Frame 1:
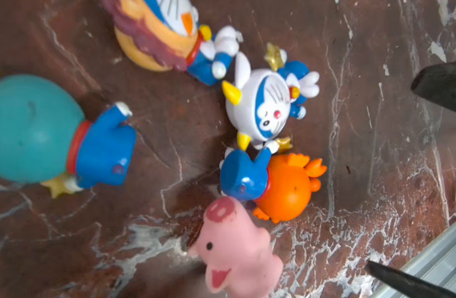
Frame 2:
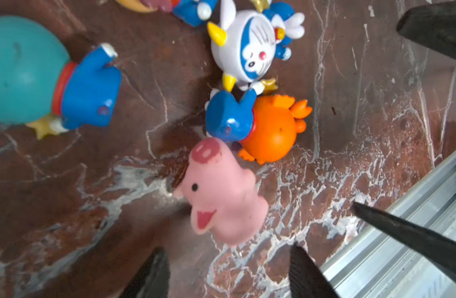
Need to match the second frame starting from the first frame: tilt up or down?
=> down
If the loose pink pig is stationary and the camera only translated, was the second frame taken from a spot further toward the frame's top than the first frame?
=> no
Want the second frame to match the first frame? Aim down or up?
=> up
